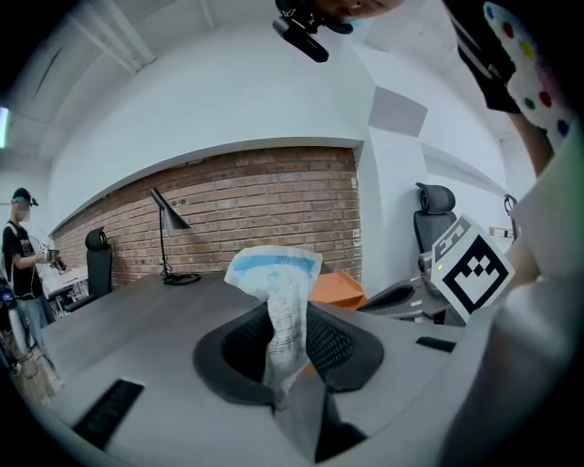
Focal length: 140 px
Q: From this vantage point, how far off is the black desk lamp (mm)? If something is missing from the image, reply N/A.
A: The black desk lamp has a depth from the camera of 580 mm.
